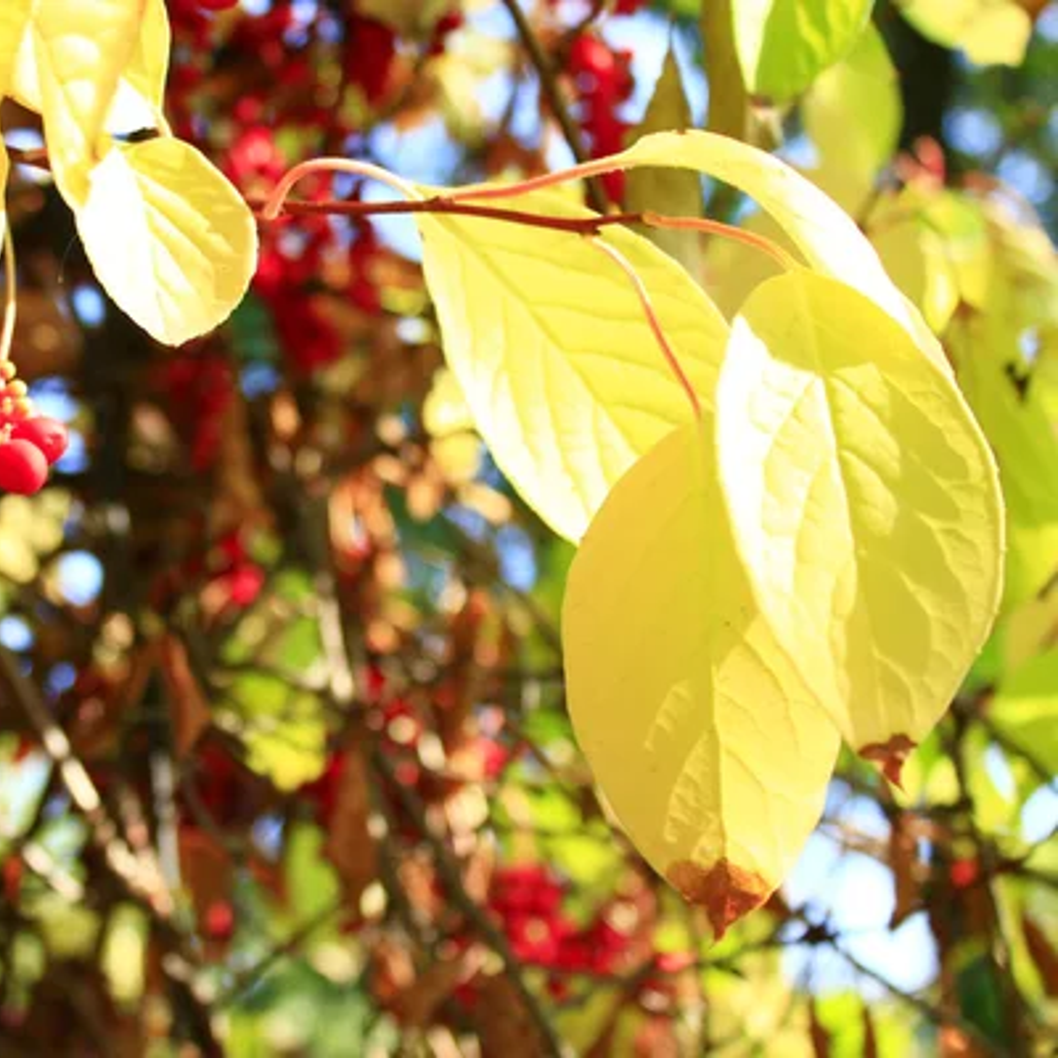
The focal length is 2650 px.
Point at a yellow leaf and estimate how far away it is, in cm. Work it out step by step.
Position in the image: (691, 689)
Endpoints: (638, 461), (744, 911)
Apparent size = √((744 - 638)² + (911 - 461)²) = 462 px
Real size ≈ 5.8 cm
Distance from the camera = focal length · real size / apparent size = 2650 · 5.8 / 462 = 33.3 cm
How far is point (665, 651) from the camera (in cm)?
33.0
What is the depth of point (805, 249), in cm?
31.6
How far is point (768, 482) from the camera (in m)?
0.295
